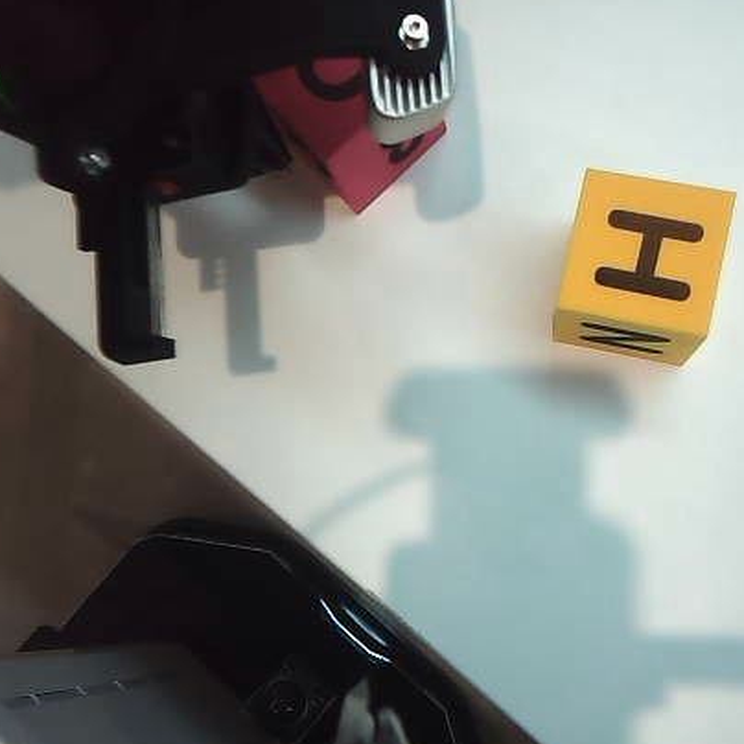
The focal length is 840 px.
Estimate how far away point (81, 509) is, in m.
1.128
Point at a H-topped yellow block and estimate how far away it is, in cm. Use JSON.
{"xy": [649, 242], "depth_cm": 27.1}
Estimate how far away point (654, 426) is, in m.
0.313
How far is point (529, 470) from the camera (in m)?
0.315
